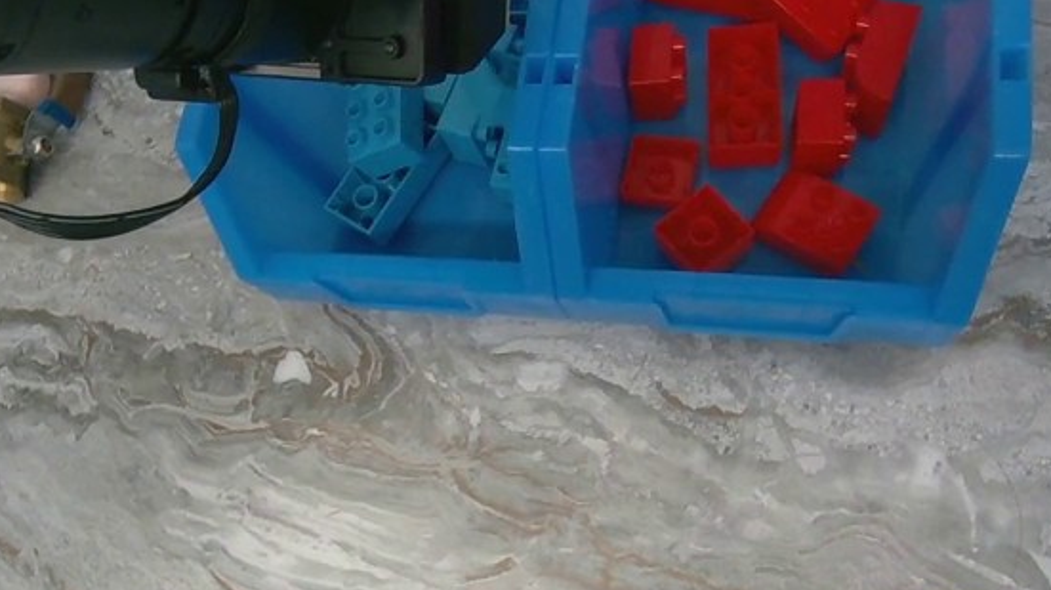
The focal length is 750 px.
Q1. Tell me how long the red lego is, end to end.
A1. 6.7 cm

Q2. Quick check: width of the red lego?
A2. 3.3 cm

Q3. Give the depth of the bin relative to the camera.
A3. 29.6 cm

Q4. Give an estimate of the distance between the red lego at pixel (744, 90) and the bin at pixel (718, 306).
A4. 12.0 cm

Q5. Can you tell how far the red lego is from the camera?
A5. 34.7 cm

